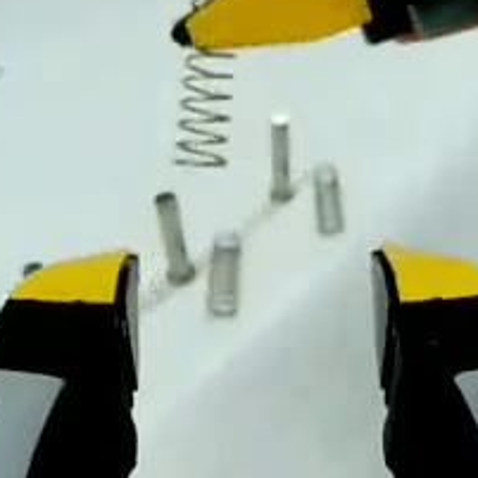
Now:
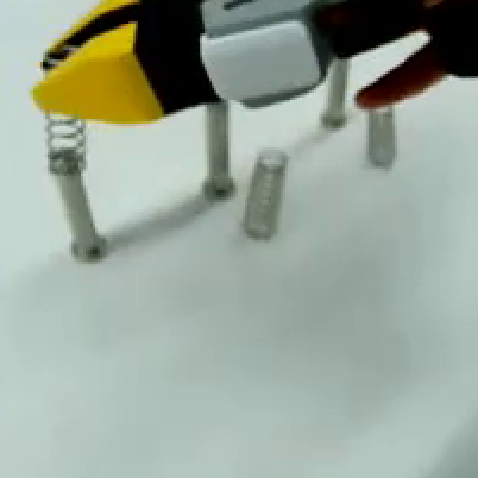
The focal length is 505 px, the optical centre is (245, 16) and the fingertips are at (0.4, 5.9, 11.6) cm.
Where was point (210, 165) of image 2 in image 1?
[169, 253]
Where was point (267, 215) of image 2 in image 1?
[230, 294]
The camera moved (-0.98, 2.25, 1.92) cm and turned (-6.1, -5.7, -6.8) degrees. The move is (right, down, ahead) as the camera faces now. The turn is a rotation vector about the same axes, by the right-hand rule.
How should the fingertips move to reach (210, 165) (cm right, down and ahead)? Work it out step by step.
Same point in image 1: (169, 253)
Lens distortion: too large to triangulate
Estimated depth ~ 23.7 cm
Right of the camera ~ -1.7 cm
Down from the camera ~ 7.2 cm
Offset = (right, down, depth) - fingertips = (-1.7, 7.2, 23.7) - (0.4, 5.9, 11.6) = (-2.1, 1.3, 12.1) cm
Between the fingers? no
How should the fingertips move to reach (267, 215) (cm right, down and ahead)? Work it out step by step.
Same point in image 1: (230, 294)
Lens distortion: too large to triangulate
Estimated depth ~ 22.6 cm
Right of the camera ~ 1.1 cm
Down from the camera ~ 9.4 cm
Offset = (right, down, depth) - fingertips = (1.1, 9.4, 22.6) - (0.4, 5.9, 11.6) = (0.7, 3.5, 11.0) cm
Between the fingers? no
